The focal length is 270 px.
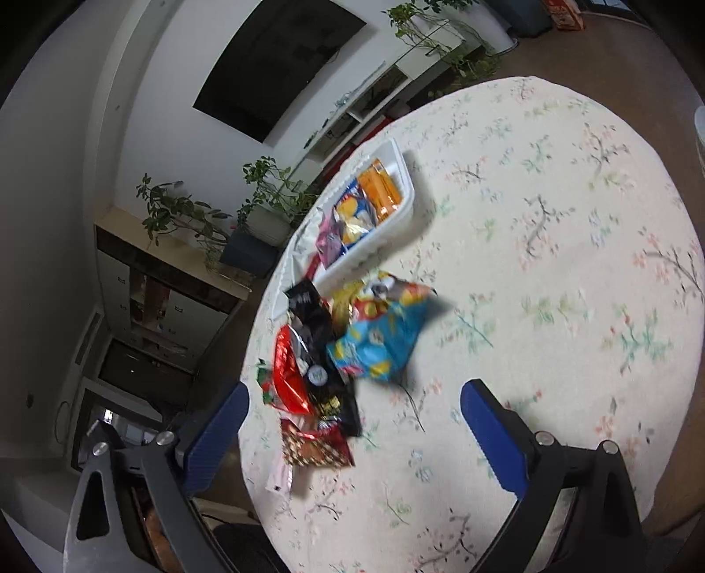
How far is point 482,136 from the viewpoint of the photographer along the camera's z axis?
21.2 centimetres

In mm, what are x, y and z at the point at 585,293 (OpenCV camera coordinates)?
(119, -6, 101)

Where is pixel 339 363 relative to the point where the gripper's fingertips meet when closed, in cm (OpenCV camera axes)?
(-1.2, 0.6, 6.9)

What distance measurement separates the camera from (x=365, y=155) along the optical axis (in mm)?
443

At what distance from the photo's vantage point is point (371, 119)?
1.578 meters

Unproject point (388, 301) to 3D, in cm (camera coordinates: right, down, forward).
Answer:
(2.3, -0.3, 18.0)

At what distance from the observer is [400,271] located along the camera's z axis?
0.775ft

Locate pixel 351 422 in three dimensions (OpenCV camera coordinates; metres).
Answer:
(-0.002, 0.088, 0.193)

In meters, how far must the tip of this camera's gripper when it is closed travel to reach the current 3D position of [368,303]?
0.062

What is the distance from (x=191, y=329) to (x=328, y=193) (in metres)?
3.751

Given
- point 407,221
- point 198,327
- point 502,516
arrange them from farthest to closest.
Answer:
point 198,327, point 407,221, point 502,516

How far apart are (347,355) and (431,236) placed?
4.87 inches

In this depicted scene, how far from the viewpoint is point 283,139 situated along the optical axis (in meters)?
1.830

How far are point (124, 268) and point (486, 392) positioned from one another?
381.9 cm

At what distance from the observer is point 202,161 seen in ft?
6.064

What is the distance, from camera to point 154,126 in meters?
1.471

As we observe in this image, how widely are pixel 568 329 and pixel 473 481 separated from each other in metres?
0.091

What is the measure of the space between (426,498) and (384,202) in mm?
269

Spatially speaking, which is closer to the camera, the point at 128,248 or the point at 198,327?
the point at 128,248

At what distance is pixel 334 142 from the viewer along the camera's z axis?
5.910 feet

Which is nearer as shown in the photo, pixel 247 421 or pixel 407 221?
pixel 407 221

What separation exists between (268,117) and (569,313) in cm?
225.6

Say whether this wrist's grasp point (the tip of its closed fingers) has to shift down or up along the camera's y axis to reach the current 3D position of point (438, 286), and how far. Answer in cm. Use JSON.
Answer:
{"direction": "up", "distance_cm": 5.1}

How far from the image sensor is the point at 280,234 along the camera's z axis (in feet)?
7.306

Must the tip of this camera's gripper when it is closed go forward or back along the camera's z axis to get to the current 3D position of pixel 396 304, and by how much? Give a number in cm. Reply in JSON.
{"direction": "forward", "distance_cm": 4.7}

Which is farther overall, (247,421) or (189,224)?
(189,224)

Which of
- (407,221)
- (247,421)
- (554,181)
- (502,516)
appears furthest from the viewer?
(247,421)
